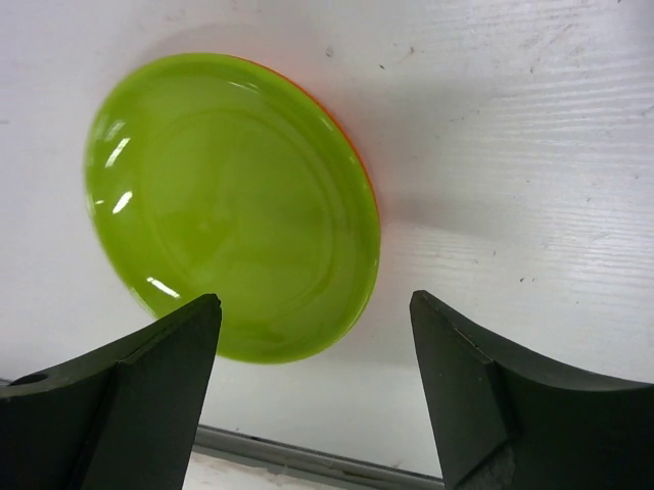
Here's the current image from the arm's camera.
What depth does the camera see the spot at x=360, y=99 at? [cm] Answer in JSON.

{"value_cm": 16.2}

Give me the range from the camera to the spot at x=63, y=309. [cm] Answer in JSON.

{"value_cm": 27.7}

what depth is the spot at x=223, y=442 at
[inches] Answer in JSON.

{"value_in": 11.6}

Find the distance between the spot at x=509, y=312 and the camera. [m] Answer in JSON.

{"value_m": 0.185}

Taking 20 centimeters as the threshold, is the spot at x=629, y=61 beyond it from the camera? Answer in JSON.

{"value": false}

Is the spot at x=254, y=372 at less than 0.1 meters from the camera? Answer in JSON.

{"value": false}

